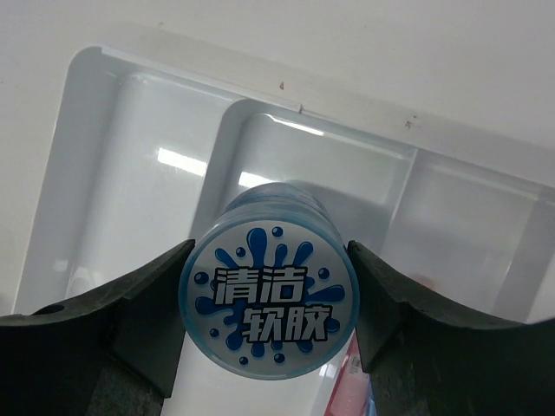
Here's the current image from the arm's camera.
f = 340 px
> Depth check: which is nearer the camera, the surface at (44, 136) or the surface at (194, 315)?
the surface at (194, 315)
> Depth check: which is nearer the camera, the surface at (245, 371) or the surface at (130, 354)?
the surface at (130, 354)
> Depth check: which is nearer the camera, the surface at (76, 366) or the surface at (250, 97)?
the surface at (76, 366)
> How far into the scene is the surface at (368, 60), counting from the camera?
20.3 cm
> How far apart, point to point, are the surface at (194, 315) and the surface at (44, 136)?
20.6 cm
